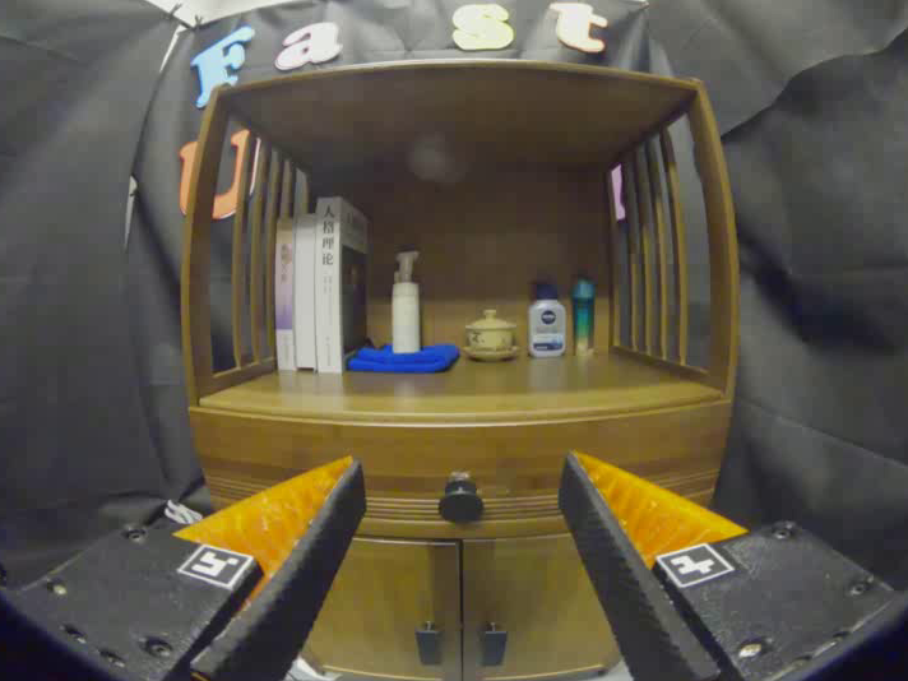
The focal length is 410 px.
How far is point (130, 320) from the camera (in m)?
0.881
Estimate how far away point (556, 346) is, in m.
0.651
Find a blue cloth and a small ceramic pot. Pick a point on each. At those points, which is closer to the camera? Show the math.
Blue cloth: at (373, 360), depth: about 55.0 cm
Small ceramic pot: at (491, 334), depth: about 61.9 cm
Depths: 55.0 < 61.9
Closer: blue cloth
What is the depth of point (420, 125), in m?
0.505
